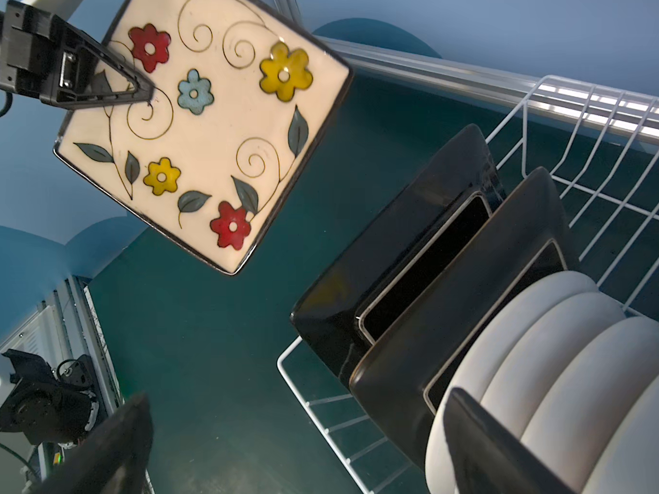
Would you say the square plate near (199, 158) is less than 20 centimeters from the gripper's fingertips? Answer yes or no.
No.
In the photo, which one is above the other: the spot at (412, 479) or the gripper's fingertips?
The gripper's fingertips.
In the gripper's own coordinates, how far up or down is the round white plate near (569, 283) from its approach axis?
4.9 centimeters down.
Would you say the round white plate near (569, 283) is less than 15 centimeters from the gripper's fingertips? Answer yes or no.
No.
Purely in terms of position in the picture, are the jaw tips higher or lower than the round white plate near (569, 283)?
Lower.
